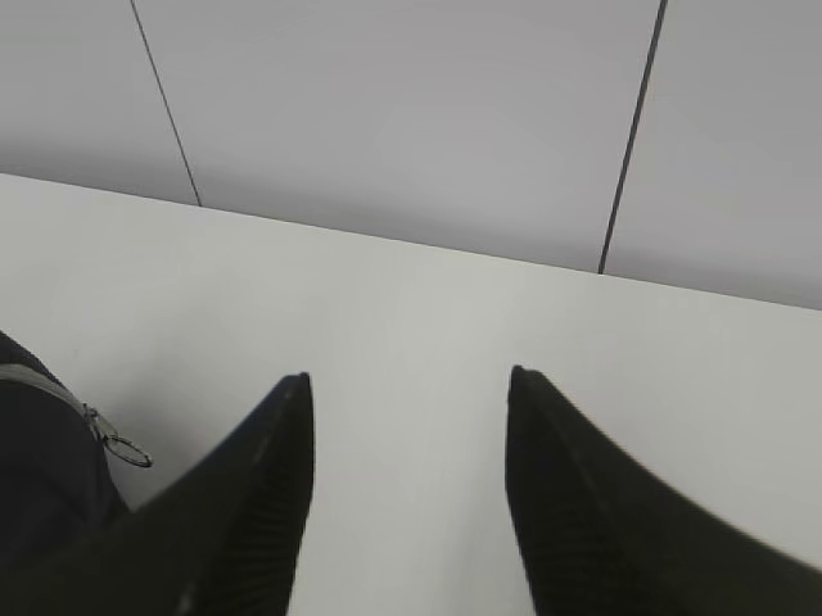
In the end effector's own frame, reaching the lunch bag at (39, 449) takes a move of 5.7 inches left, 3.6 inches down and 4.2 inches forward.
